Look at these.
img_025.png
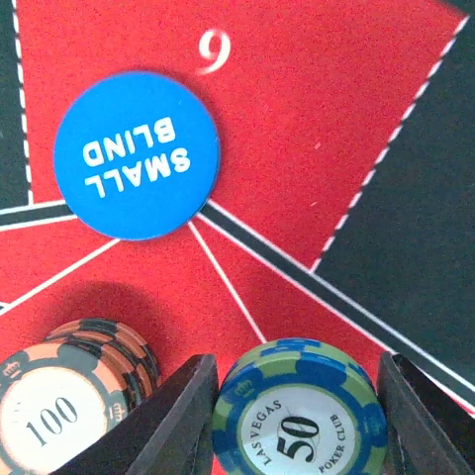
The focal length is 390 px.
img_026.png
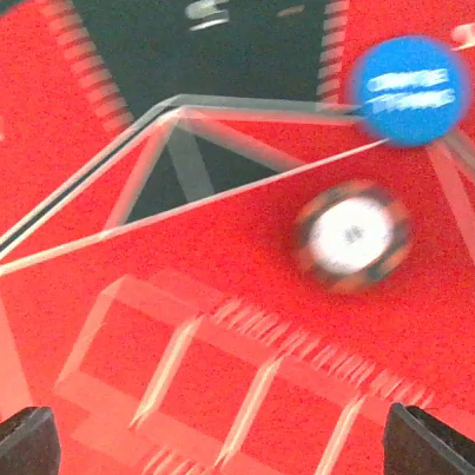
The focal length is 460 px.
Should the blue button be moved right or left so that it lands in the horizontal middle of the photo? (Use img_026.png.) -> left
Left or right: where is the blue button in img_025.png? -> left
